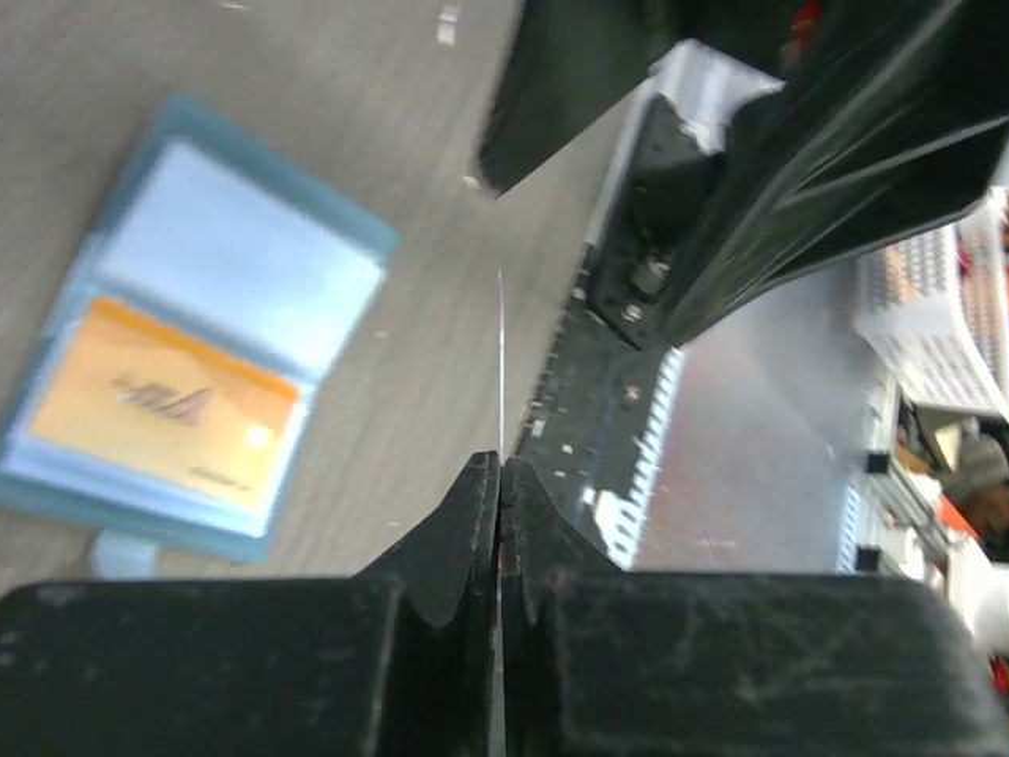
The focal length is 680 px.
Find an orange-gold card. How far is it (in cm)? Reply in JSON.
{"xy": [156, 402], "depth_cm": 25.2}
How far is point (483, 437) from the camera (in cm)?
38.0
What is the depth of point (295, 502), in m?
0.299
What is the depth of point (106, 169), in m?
0.256
